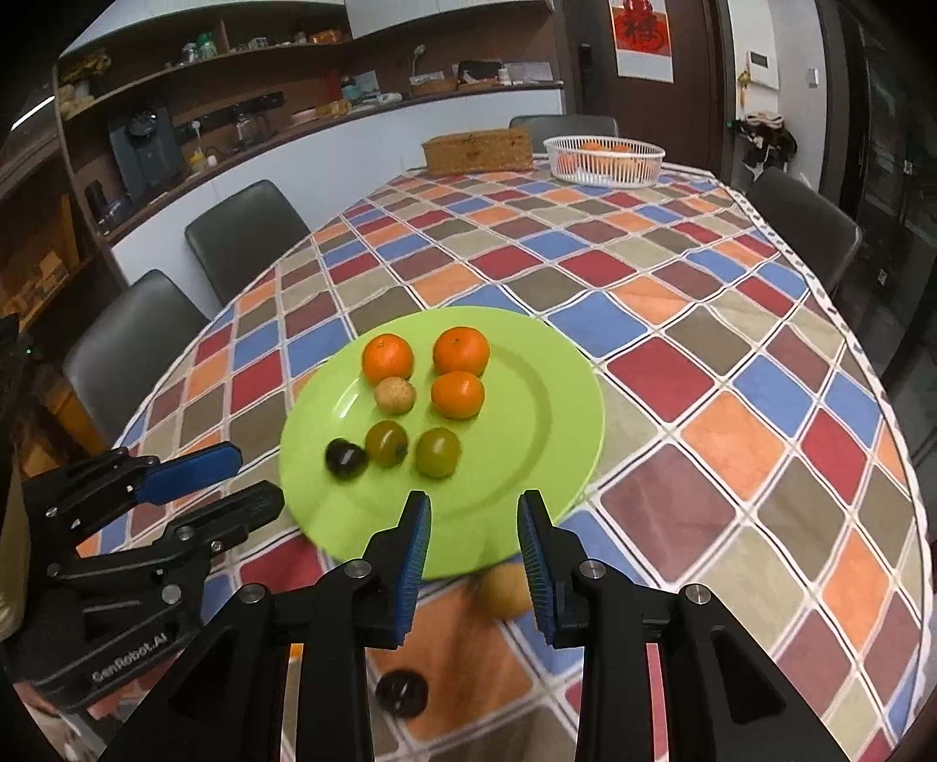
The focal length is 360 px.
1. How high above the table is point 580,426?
1.7 cm
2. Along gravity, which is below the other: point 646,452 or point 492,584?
point 646,452
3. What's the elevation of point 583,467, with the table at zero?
1.9 cm
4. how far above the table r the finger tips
6.4 cm
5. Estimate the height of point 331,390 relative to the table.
1.5 cm
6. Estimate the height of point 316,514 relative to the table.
1.7 cm
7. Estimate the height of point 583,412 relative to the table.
1.7 cm
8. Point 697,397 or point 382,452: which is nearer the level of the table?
point 697,397
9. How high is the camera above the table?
18.4 cm
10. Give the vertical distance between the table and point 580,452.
1.8 cm
